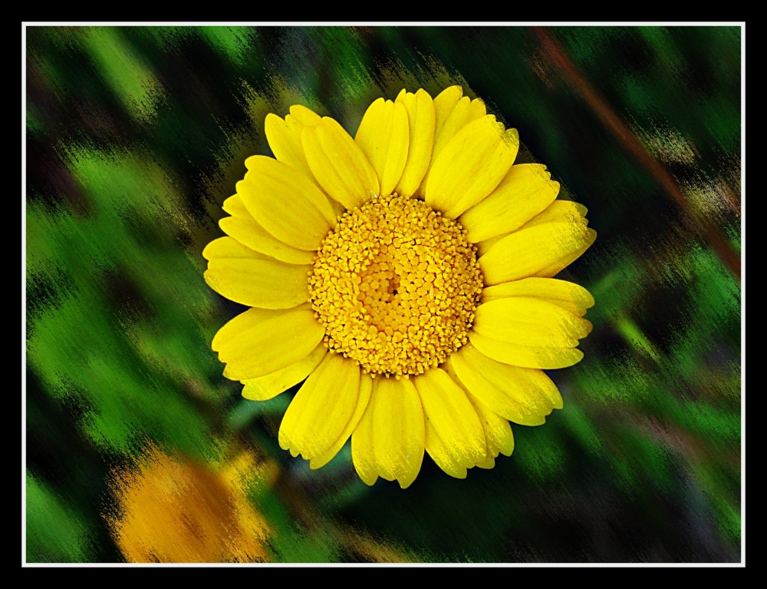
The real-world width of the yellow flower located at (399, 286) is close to 0.040 m.
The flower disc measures 0.018 m across.
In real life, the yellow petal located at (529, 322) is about 0.012 m long.
